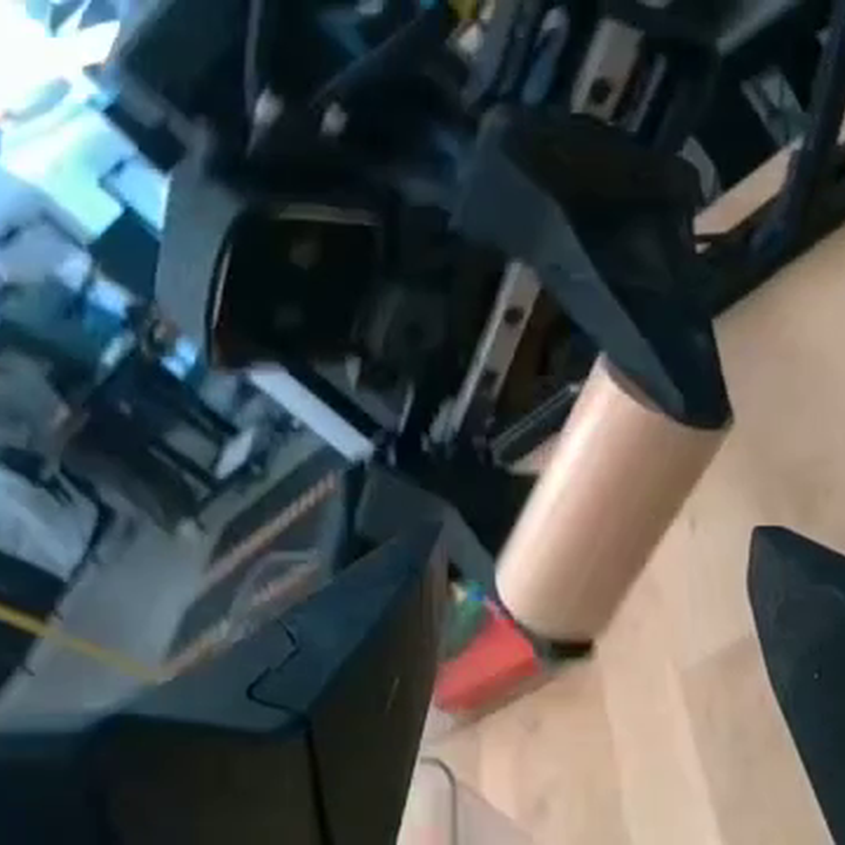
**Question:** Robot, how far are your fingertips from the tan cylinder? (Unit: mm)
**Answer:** 39 millimeters.

